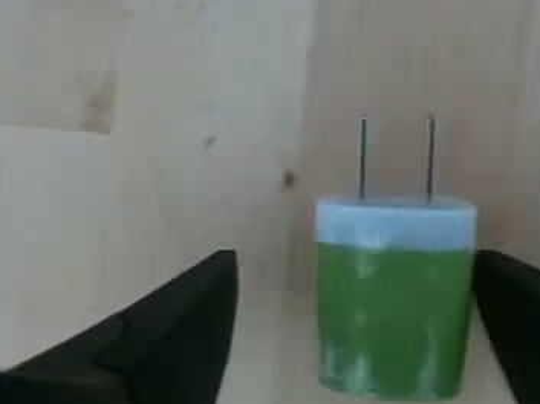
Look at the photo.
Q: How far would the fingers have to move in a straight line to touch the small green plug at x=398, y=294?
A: around 1.0in
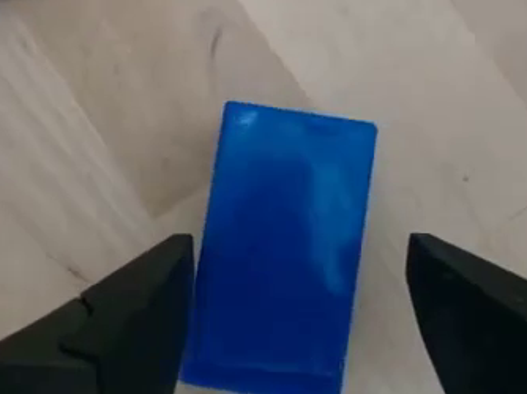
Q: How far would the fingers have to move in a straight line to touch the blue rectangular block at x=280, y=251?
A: around 0.5in
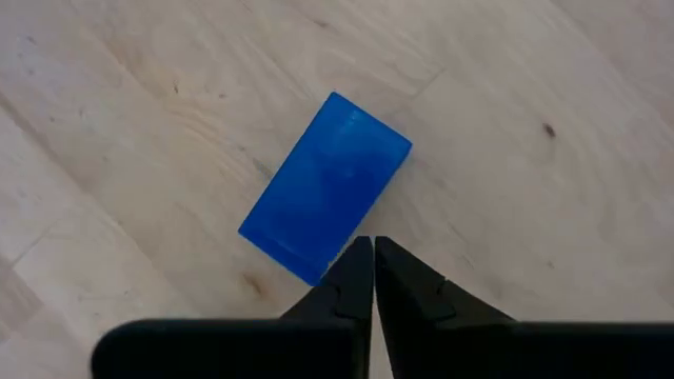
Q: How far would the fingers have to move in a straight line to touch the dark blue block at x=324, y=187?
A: around 1.0in
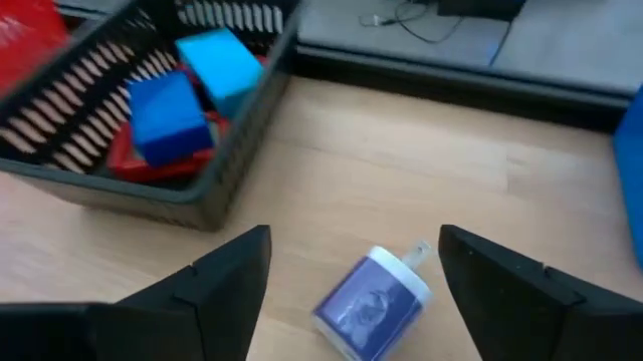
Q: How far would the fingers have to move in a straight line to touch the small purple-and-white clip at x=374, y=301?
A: around 0.9in
